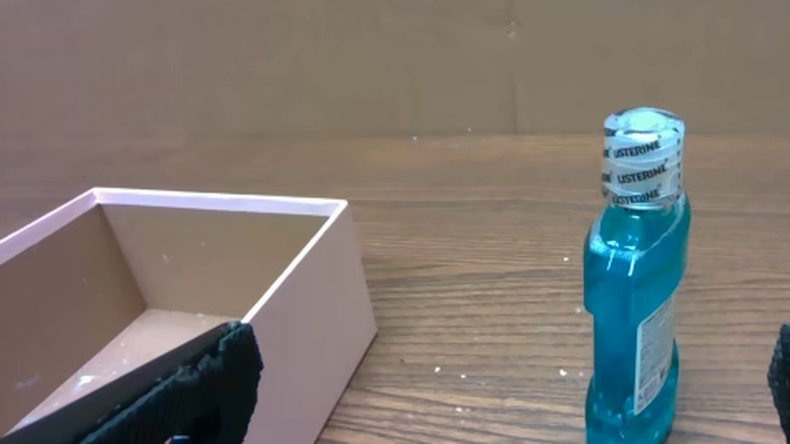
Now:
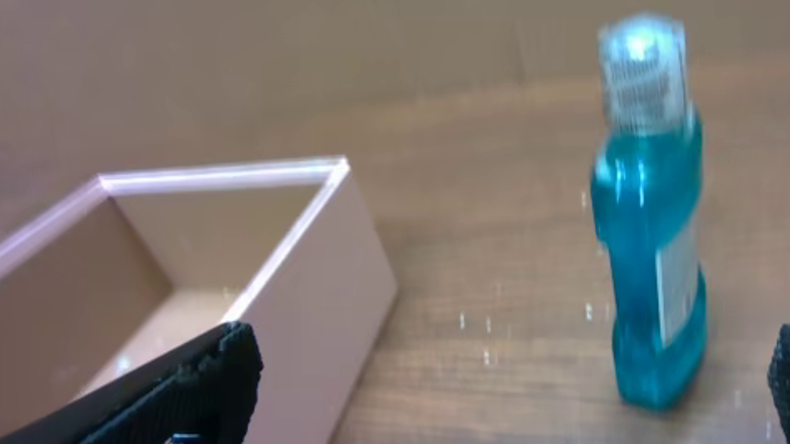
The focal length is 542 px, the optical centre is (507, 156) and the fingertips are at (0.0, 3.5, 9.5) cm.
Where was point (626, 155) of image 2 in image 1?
[619, 226]
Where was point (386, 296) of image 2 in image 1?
[366, 336]
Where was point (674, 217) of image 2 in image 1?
[659, 289]
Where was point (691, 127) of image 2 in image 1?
[681, 206]
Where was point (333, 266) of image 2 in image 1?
[321, 302]
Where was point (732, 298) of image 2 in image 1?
[702, 371]
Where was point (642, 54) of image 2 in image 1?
[644, 136]
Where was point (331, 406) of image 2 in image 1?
[303, 442]
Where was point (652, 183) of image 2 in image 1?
[642, 255]
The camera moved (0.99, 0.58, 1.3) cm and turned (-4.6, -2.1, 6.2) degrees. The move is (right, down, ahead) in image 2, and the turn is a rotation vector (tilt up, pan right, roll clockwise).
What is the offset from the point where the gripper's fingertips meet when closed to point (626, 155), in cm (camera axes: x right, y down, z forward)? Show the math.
Match in image 1: (619, 226)
Lens distortion: small
Without the rotation = (619, 226) rotated by (4.6, 2.1, -6.2) degrees = (644, 169)
Shift in x = 644 - 626 = 18 px
Pixels from centre = 644 - 507 = 137 px
Depth = (focal length * move right - pixels from centre * move ahead) / shift = (542 * 0.99 - 137 * 1.3) / 18 = (536.58 - 178.1) / 18 = 358.48 / 18 = 19.9 cm
Right of the camera = (x - centre x) * depth / focal length = (626 - 507) * 19.9 / 542 = 4.4 cm
Down from the camera = (y - centre y) * depth / focal length = (155 - 156) * 19.9 / 542 = 0.0 cm
Offset = (right, down, depth) - fingertips = (4.4, 0.0, 19.9) - (0.0, 3.5, 9.5) = (4.4, -3.5, 10.4) cm
Is that point where the fingertips would close? no
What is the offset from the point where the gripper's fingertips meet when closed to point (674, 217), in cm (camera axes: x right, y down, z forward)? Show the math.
Match in image 1: (659, 289)
Lens distortion: small
Without the rotation = (659, 289) rotated by (4.6, 2.1, -6.2) degrees = (689, 227)
Shift in x = 689 - 674 = 15 px
Pixels from centre = 689 - 507 = 182 px
Depth = (focal length * move right - pixels from centre * move ahead) / shift = (542 * 0.99 - 182 * 1.3) / 15 = (536.58 - 236.6) / 15 = 299.98 / 15 = 20.0 cm
Right of the camera = (x - centre x) * depth / focal length = (674 - 507) * 20.0 / 542 = 6.2 cm
Down from the camera = (y - centre y) * depth / focal length = (217 - 156) * 20.0 / 542 = 2.3 cm
Offset = (right, down, depth) - fingertips = (6.2, 2.3, 20.0) - (0.0, 3.5, 9.5) = (6.2, -1.2, 10.5) cm
Is that point where the fingertips would close? no
